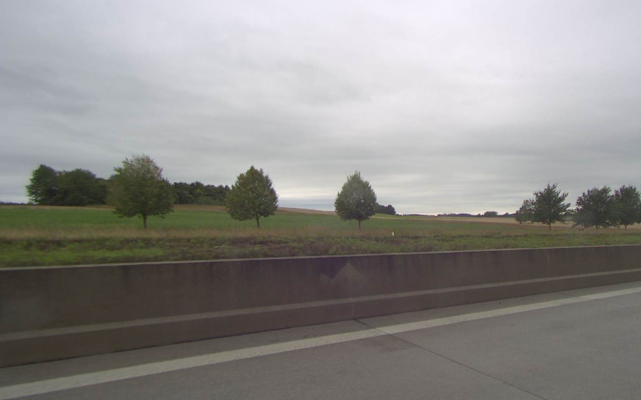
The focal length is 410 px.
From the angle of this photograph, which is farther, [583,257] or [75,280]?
[583,257]

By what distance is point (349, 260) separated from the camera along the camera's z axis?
6.10m

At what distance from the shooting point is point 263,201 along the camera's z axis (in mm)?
38391

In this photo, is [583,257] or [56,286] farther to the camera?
[583,257]

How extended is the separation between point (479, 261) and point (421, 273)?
4.72 feet

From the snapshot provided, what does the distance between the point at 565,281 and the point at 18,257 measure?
9.57m

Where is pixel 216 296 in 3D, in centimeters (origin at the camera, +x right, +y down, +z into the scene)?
(-128, 115, 518)

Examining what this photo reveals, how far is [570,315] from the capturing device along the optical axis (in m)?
6.00

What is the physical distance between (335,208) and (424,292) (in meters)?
38.1

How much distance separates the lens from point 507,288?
7.62 m

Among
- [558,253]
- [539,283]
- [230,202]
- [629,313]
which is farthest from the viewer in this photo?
[230,202]

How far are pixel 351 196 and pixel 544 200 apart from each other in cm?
3602

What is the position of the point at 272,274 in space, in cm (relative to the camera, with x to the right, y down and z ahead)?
(-64, 96, 552)

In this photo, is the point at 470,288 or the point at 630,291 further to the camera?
the point at 630,291

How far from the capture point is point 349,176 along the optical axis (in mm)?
44493

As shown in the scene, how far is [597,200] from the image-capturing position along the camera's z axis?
219 feet

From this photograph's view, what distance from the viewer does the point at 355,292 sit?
20.0ft

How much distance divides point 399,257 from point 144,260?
12.2 feet

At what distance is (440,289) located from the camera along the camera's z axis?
22.4 ft

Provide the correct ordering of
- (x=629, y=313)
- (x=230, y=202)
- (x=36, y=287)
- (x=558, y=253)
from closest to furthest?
(x=36, y=287), (x=629, y=313), (x=558, y=253), (x=230, y=202)

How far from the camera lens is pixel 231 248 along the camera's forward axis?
6109 mm

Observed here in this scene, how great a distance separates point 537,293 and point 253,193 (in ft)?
107

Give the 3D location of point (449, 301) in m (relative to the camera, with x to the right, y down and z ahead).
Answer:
(2.21, 1.67, 6.80)
